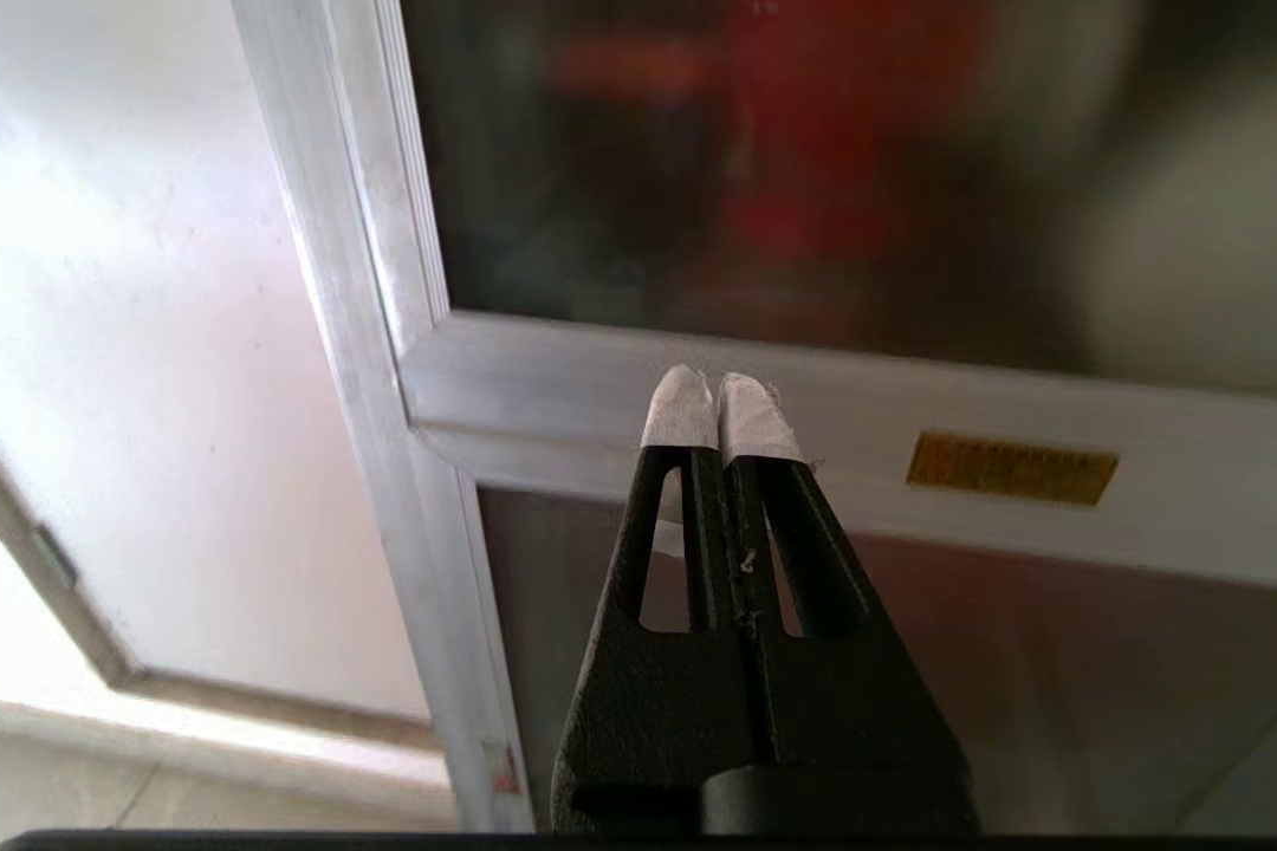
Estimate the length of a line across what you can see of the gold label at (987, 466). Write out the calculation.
Actual size: about 8.8 cm
Edge pixels: (912, 457), (1109, 481)
Size in pixels = sqrt((1109 - 912)^2 + (481 - 457)^2) = 198 px
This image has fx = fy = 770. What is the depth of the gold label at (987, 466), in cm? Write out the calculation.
Depth = focal length * actual size / size in pixels = 770 * 8.8 / 198 = 34.2 cm
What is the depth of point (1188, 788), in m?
0.477
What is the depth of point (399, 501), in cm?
45.9
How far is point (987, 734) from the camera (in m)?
0.483
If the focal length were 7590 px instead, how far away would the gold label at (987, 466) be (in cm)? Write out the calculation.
Depth = focal length * actual size / size in pixels = 7590 * 8.8 / 198 = 337.3 cm
